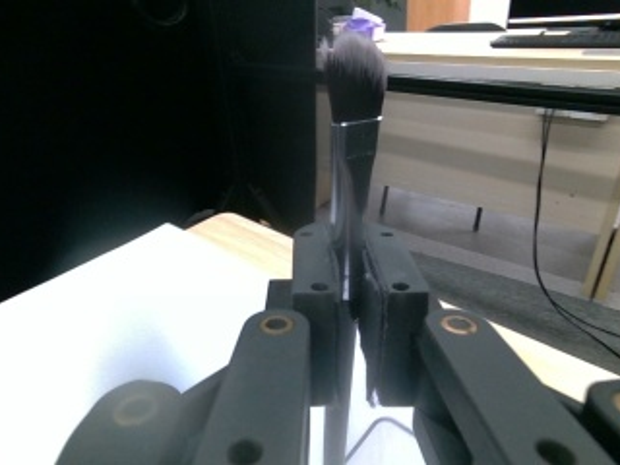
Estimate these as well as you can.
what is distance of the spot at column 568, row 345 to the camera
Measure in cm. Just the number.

124.3

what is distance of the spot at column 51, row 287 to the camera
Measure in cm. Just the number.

49.2

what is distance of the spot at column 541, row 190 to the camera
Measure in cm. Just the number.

129.6

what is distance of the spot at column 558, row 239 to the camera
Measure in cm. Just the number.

169.6

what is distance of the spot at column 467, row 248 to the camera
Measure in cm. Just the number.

169.5

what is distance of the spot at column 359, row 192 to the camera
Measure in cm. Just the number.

8.6

